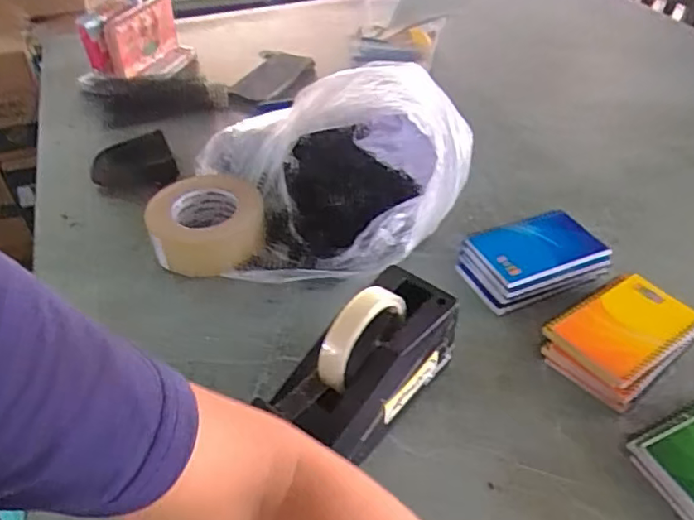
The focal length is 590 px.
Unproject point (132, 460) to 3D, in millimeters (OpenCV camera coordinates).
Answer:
(-91, 85, 249)

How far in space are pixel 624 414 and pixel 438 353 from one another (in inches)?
6.83

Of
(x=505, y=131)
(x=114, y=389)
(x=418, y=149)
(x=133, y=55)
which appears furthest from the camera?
(x=133, y=55)

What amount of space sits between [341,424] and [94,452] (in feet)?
0.798

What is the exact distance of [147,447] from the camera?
25.3 cm

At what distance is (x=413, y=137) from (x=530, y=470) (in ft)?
1.463

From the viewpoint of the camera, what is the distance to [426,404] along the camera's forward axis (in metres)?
0.543

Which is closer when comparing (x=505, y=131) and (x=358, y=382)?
(x=358, y=382)

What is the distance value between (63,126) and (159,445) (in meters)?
0.909

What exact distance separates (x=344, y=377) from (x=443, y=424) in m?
0.118

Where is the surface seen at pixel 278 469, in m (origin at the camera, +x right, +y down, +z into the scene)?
(-0.034, 0.103, 0.288)

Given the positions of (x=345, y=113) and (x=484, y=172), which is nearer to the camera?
(x=345, y=113)

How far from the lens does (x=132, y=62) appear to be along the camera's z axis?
3.620 ft

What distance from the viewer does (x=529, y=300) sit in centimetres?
62.3

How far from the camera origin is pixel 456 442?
0.506 m

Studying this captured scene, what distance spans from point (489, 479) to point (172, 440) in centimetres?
31.0

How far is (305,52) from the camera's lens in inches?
49.26

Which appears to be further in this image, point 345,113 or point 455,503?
point 345,113

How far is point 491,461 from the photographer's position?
49.3 centimetres

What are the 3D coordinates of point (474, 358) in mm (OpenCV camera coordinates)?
(127, 99, 584)

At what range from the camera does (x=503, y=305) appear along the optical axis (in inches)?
24.45

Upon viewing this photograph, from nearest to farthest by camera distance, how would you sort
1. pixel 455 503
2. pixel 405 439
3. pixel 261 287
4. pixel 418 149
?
pixel 455 503 < pixel 405 439 < pixel 261 287 < pixel 418 149

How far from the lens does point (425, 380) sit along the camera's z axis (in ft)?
1.715
